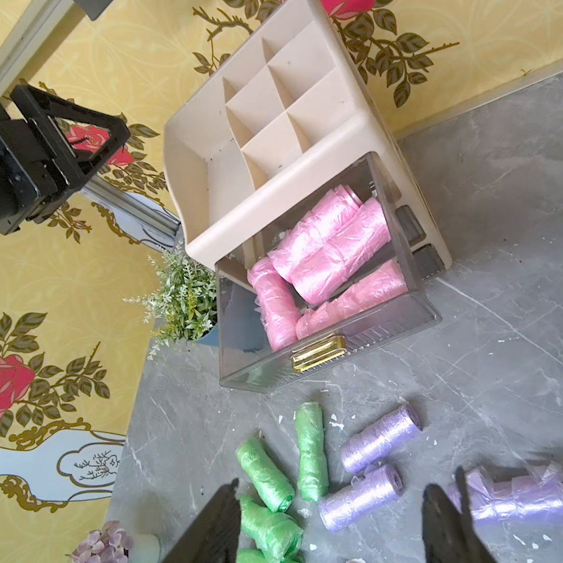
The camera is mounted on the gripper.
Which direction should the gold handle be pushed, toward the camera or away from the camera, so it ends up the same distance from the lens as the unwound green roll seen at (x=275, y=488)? away from the camera
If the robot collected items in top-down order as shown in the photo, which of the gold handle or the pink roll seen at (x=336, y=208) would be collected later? the gold handle
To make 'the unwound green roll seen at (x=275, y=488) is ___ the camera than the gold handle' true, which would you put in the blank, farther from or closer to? farther from
